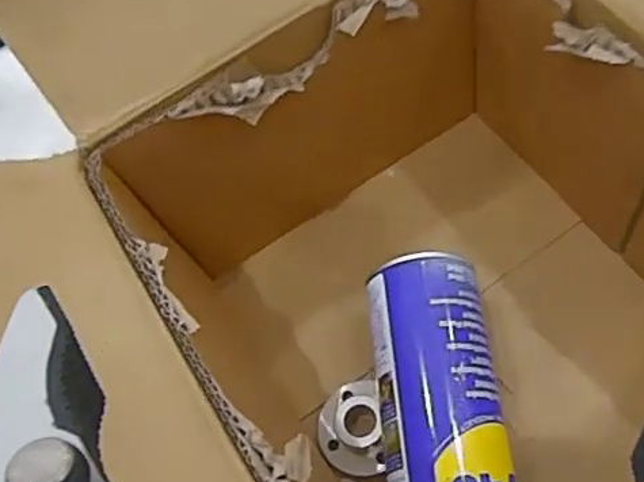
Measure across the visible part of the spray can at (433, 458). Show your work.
Actual size ≈ 6.3 cm
Endpoints: (384, 468), (509, 444)
Size in the image = √((509 - 384)² + (468 - 444)²) = 127 px
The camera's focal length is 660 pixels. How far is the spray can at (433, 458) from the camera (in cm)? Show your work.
Depth = focal length × actual size / size in the image = 660 × 6.3 / 127 = 32.7 cm
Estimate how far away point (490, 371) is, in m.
0.349
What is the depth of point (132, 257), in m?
0.273
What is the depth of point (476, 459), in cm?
31.6
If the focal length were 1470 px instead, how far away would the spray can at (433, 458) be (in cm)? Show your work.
Depth = focal length × actual size / size in the image = 1470 × 6.3 / 127 = 72.9 cm
